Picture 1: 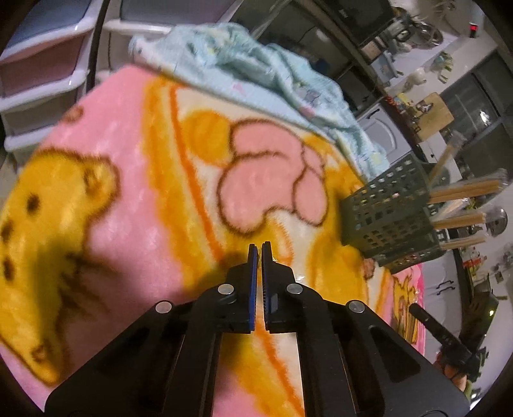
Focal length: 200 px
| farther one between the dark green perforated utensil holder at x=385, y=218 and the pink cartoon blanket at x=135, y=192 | the dark green perforated utensil holder |
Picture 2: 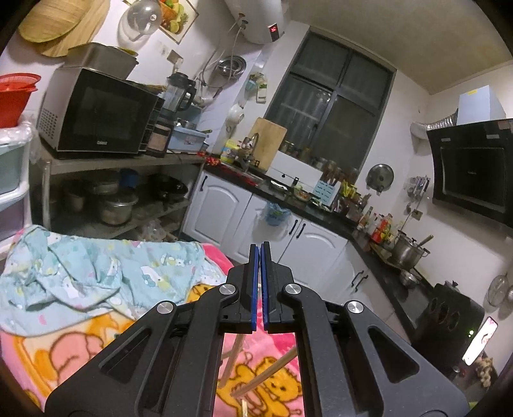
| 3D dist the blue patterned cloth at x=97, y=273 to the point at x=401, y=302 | 105.4 cm |
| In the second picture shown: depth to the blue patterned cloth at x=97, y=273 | 33.4 cm |
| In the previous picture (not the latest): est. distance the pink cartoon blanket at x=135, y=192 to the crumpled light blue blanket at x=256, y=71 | 23.6 cm |
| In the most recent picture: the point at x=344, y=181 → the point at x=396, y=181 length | 62.5 cm |
